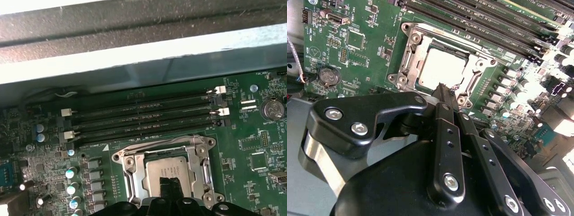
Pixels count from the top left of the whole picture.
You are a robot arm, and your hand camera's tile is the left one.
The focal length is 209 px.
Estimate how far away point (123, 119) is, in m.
0.204
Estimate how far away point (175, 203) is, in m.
0.115
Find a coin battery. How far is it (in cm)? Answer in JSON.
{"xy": [274, 109], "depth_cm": 20.4}
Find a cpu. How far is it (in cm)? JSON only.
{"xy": [165, 171], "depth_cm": 19.7}
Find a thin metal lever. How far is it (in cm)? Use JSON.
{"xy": [146, 151], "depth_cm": 20.1}
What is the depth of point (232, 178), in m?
0.207
